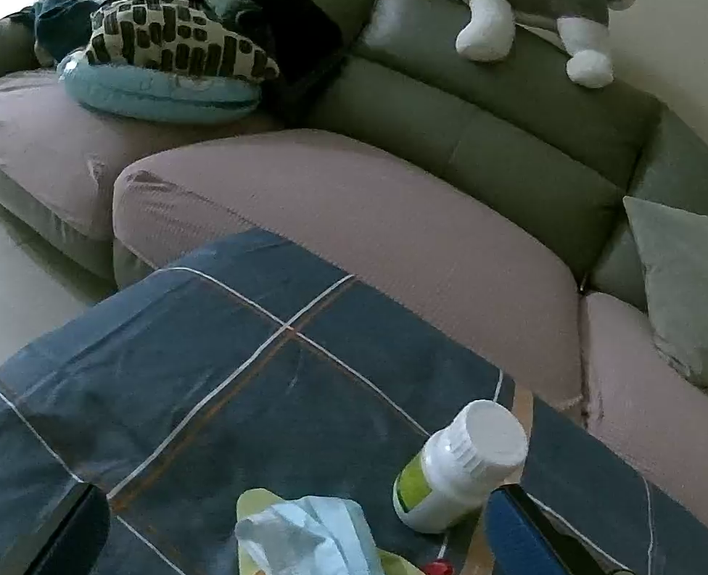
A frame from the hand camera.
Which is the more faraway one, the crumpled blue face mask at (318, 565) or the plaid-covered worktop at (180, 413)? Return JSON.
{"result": "plaid-covered worktop"}

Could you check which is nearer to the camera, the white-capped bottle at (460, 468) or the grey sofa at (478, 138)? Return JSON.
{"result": "white-capped bottle"}

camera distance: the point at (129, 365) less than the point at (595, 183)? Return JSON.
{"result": true}

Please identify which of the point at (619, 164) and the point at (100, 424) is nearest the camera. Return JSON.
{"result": "point at (100, 424)"}

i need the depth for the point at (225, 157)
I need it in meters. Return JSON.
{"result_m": 0.669}

